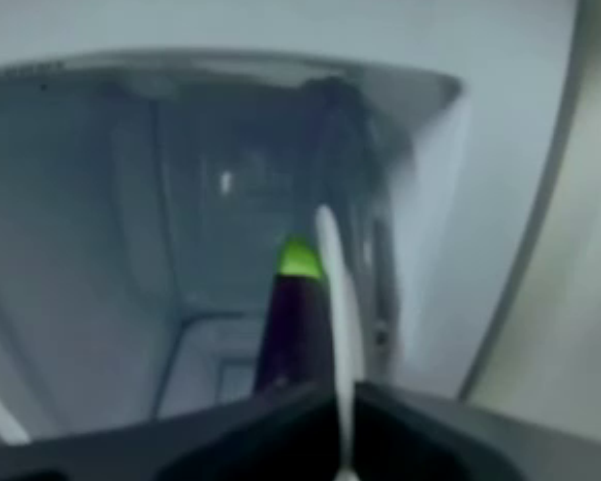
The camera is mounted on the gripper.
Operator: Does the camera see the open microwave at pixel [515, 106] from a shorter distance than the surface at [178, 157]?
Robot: Yes
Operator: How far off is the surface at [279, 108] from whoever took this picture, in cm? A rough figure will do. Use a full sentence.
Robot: Looking through the camera, the surface at [279, 108] is about 29 centimetres away.
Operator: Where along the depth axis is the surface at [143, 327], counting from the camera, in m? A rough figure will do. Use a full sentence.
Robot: The z-distance from the camera to the surface at [143, 327] is 0.28 metres.
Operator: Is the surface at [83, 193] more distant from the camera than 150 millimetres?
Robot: Yes
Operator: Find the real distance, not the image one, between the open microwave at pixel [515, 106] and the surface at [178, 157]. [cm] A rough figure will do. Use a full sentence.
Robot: The straight-line distance between the open microwave at pixel [515, 106] and the surface at [178, 157] is 30 centimetres.
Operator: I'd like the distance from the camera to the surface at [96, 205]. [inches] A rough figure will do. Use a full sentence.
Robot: The distance between the lens and the surface at [96, 205] is 9 inches.
